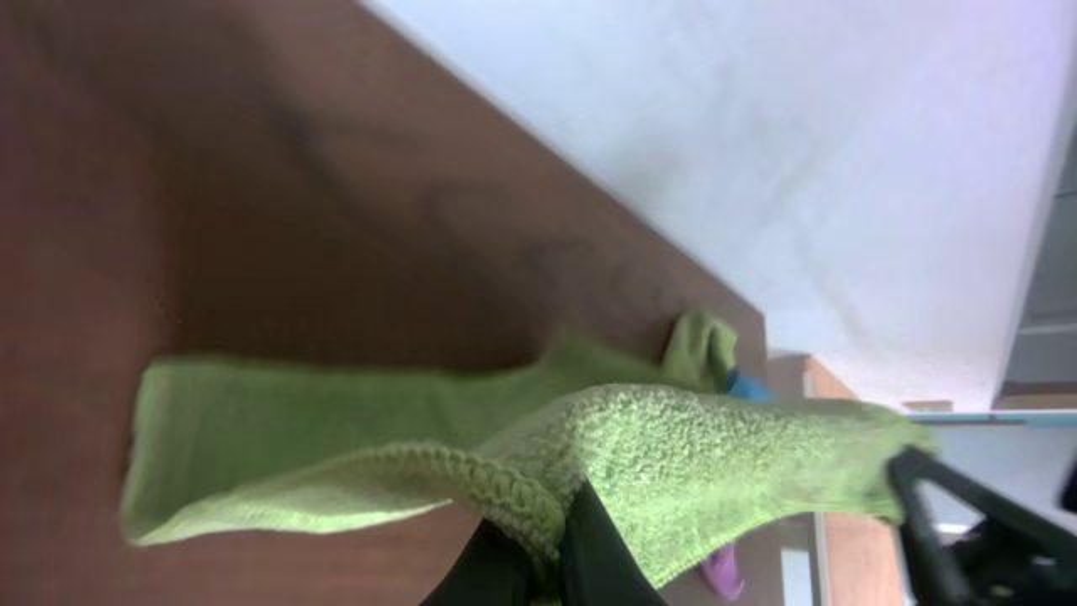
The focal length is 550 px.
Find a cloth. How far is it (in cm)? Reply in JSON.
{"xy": [281, 446], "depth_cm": 25.3}
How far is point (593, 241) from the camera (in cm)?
52.0
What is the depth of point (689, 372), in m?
0.606
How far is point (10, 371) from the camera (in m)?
0.181
